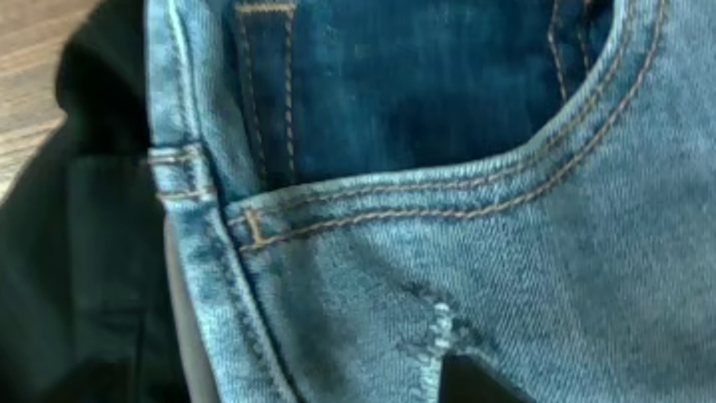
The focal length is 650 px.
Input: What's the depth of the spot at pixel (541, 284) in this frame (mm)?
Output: It's about 124 mm away.
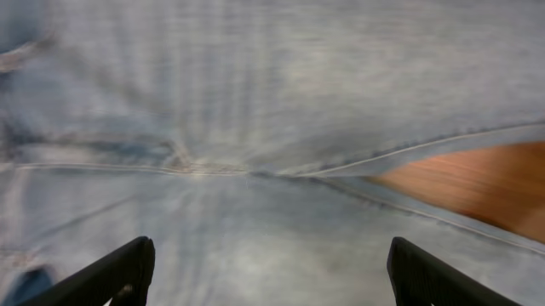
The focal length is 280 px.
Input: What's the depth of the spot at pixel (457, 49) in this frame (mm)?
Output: It's about 305 mm away.
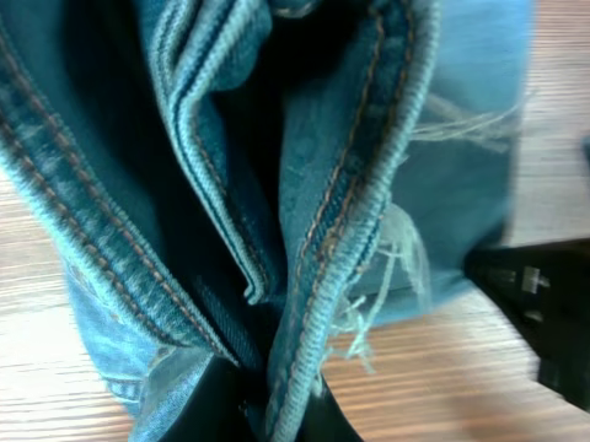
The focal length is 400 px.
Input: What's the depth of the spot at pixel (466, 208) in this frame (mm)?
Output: It's about 271 mm away.
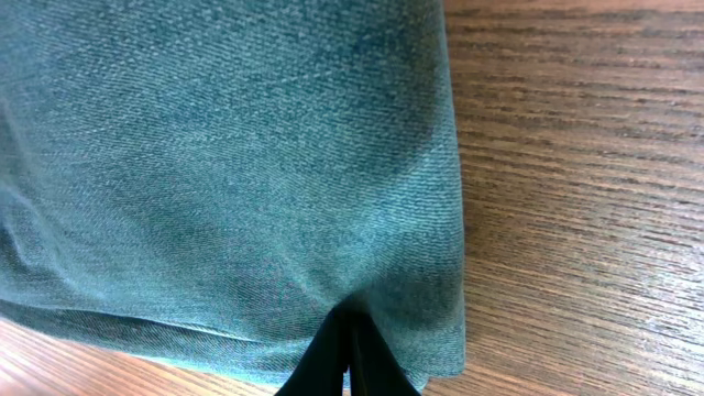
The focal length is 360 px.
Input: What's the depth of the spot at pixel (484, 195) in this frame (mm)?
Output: It's about 74 mm away.
